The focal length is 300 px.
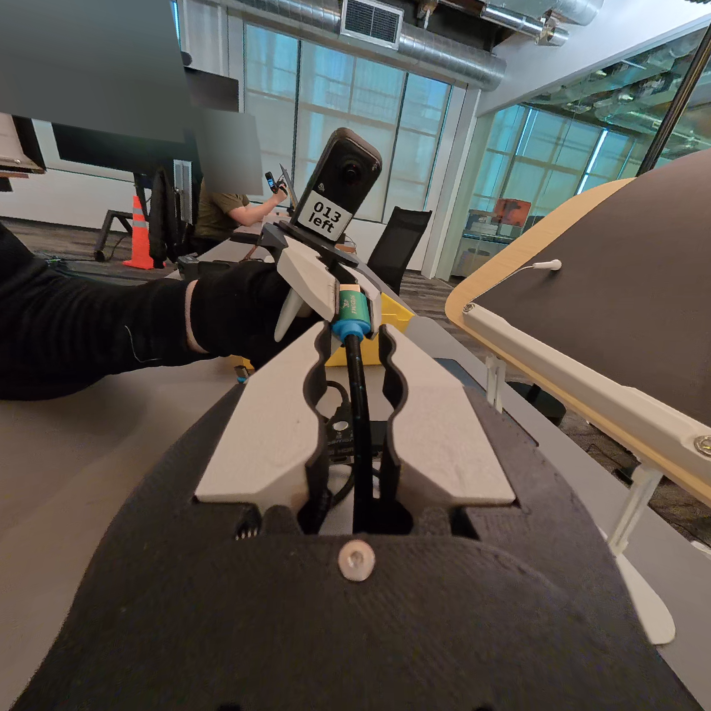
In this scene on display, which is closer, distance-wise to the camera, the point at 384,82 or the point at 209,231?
the point at 209,231

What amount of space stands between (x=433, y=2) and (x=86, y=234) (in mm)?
5218

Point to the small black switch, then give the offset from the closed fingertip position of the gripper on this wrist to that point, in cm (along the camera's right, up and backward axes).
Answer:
(342, 442), offset (-1.4, -10.9, -17.1)

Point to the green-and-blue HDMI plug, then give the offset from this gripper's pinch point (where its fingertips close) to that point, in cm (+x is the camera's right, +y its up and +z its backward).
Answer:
(352, 307), offset (-0.2, 0.9, 0.6)

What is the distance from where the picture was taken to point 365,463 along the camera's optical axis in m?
0.110

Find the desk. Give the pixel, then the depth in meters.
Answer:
(96, 423), 0.323 meters

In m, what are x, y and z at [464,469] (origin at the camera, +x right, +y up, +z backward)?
(0.025, -0.026, -0.069)

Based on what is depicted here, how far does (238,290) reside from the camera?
0.247 metres

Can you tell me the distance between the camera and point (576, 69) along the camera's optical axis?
113.30 inches

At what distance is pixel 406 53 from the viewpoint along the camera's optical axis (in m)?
3.648

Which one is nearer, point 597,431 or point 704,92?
point 597,431

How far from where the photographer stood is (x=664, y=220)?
0.255m

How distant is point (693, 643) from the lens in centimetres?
22.1

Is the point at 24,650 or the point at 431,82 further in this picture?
the point at 431,82

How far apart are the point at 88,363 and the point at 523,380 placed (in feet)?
8.006

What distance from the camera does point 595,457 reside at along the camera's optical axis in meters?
1.515

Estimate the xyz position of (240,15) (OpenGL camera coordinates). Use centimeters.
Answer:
(-137.9, 406.2, -356.7)

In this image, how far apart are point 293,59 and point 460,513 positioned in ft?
18.561

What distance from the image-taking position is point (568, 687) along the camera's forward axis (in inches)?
1.49

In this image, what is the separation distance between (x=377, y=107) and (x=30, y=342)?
558.5cm
